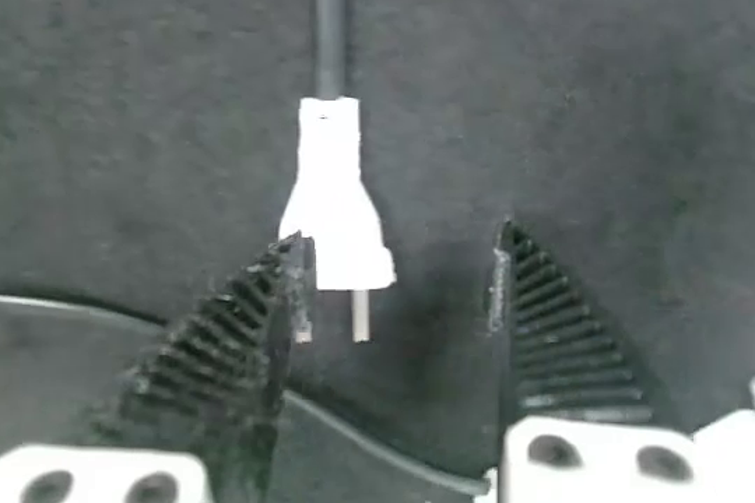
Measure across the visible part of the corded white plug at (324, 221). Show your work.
True size ~ 2.1 cm
Opposite edges: (280, 231), (374, 210)
Size in pixels = sqrt((374 - 280)**2 + (231 - 210)**2) = 96 px
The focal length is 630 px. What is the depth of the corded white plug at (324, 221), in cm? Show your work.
Depth = focal length * true size / size in pixels = 630 * 2.1 / 96 = 13.8 cm
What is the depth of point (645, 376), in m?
0.089
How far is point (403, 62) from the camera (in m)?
0.128
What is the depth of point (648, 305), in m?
0.154
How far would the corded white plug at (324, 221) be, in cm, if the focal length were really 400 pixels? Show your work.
Depth = focal length * true size / size in pixels = 400 * 2.1 / 96 = 8.8 cm
